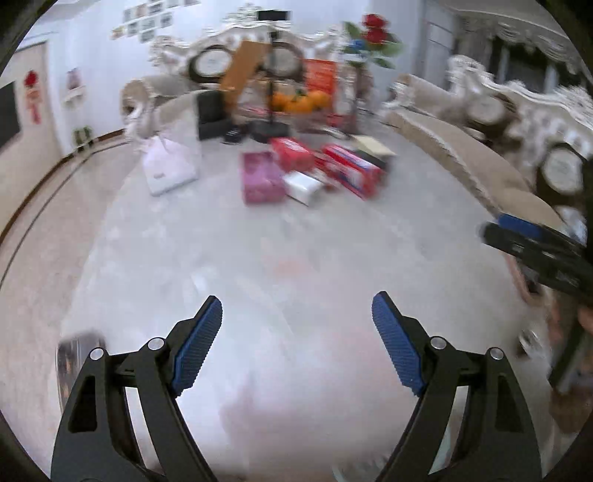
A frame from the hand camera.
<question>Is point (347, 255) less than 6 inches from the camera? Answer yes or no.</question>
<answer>No.</answer>
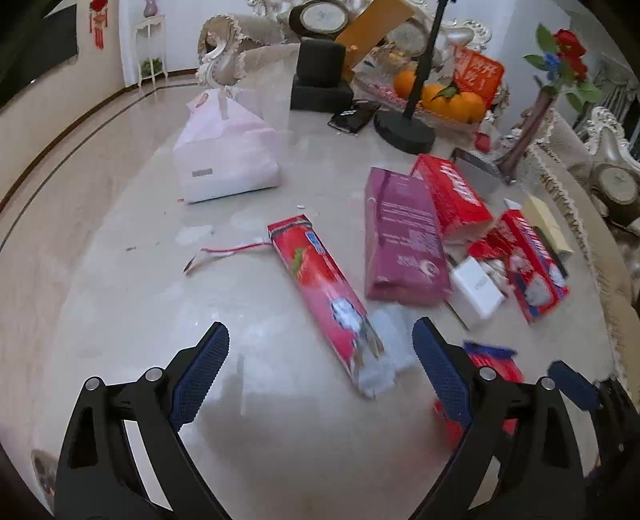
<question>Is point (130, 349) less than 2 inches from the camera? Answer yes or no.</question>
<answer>No.</answer>
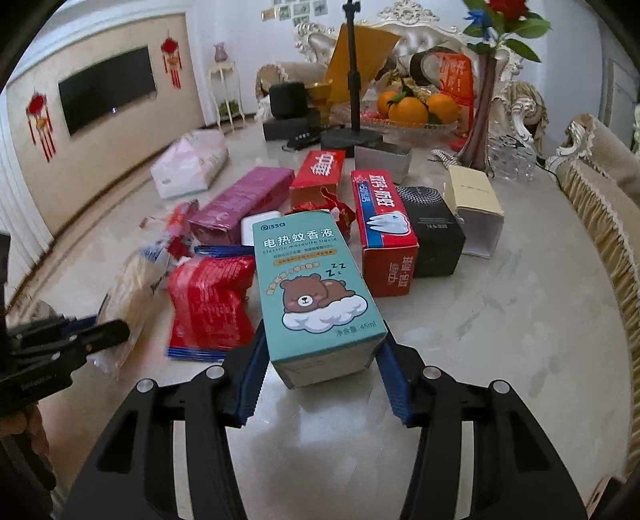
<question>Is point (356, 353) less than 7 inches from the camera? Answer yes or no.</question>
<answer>Yes.</answer>
